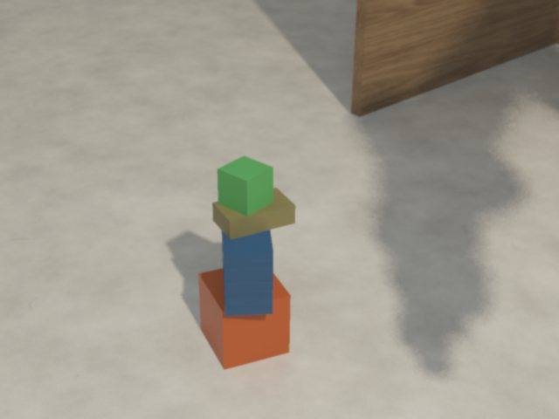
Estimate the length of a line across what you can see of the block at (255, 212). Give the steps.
True size ~ 5.3 cm
Edge pixels: (215, 222), (293, 204)
Size in the image = sqrt((293 - 215)**2 + (222 - 204)**2) = 80 px
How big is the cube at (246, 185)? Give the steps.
True size ~ 3.6 cm
Edge pixels: (217, 185), (272, 185)
Size in the image = 272 - 217 = 55 px
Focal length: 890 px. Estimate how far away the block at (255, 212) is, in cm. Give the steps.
Depth = focal length * true size / size in the image = 890 * 5.3 / 80 = 59.0 cm
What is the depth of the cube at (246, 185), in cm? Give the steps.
Depth = focal length * true size / size in the image = 890 * 3.6 / 55 = 58.3 cm
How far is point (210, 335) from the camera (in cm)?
62.9
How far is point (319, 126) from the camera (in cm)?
97.1
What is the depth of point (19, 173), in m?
0.867
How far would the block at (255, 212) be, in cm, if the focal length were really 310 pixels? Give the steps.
Depth = focal length * true size / size in the image = 310 * 5.3 / 80 = 20.5 cm
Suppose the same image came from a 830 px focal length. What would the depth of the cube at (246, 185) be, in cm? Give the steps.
Depth = focal length * true size / size in the image = 830 * 3.6 / 55 = 54.3 cm
